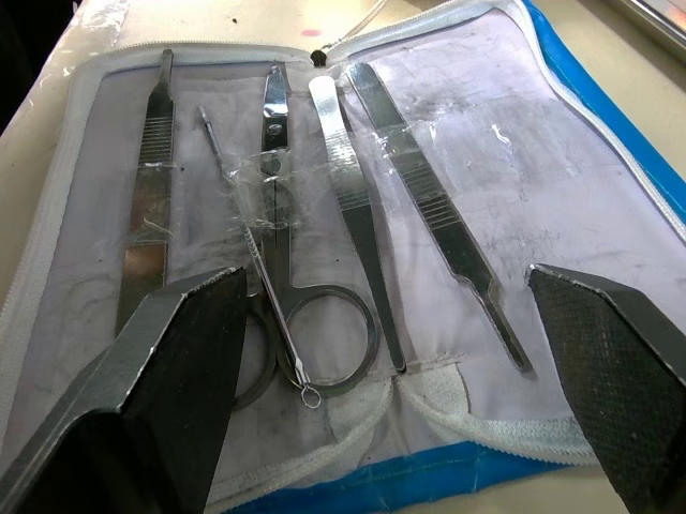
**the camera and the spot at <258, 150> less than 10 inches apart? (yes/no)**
Yes

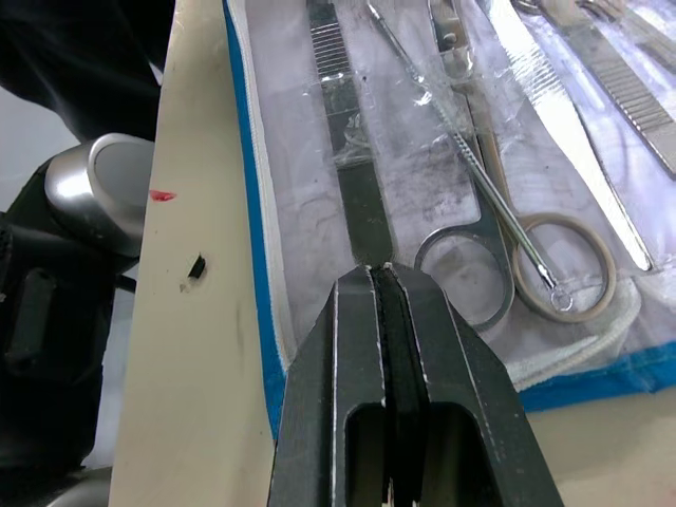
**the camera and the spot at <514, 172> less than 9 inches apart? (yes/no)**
Yes

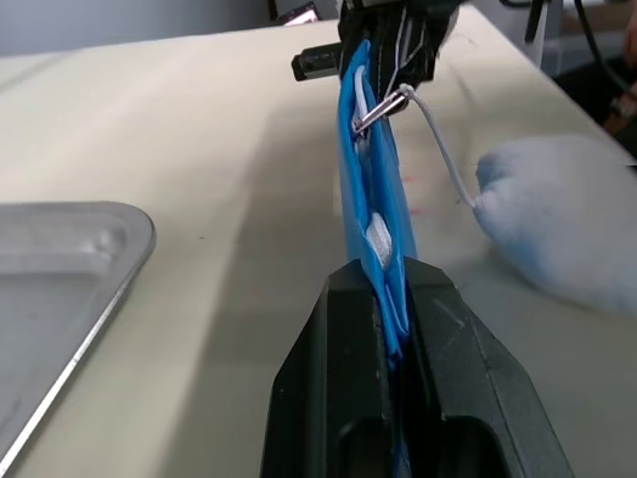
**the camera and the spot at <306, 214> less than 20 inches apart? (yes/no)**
Yes

